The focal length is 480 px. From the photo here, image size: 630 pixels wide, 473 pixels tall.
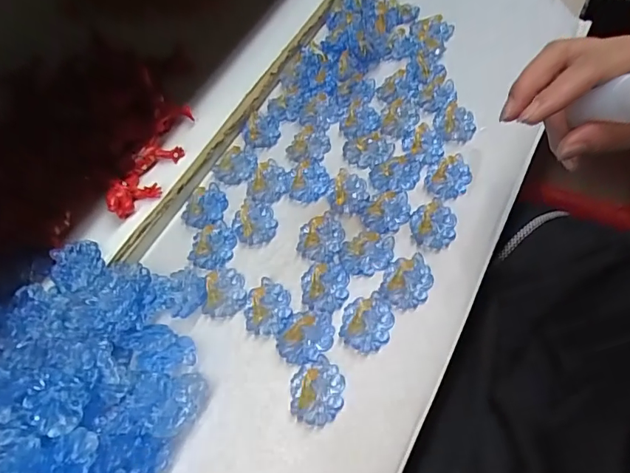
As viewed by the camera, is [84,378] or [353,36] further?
[353,36]

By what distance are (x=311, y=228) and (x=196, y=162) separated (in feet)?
0.347

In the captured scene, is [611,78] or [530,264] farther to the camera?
[530,264]

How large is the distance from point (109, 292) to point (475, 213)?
0.244 m

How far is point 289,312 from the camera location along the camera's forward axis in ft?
1.003

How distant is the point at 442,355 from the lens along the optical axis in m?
0.282

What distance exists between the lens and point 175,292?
314 mm

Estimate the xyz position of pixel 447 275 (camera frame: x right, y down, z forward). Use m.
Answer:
(0.085, 0.025, 0.307)

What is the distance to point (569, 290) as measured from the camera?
0.387 meters

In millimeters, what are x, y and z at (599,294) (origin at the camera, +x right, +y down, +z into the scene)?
(225, 46, 375)

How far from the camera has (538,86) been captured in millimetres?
252

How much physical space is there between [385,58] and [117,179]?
0.247 m

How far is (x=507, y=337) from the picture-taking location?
378 mm

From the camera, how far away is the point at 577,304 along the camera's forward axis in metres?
0.375

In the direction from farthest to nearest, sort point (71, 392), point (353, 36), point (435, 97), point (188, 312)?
point (353, 36) > point (435, 97) > point (188, 312) > point (71, 392)

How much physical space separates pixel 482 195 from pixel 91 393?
28.1 cm

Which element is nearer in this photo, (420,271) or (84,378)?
(84,378)

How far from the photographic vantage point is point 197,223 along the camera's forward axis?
0.347m

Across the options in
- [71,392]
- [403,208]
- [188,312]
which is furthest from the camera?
[403,208]

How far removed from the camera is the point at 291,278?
322mm

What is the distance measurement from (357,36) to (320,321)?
26.4cm

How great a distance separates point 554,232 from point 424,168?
0.165 m

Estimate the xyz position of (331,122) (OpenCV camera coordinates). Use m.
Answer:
(0.013, -0.093, 0.390)
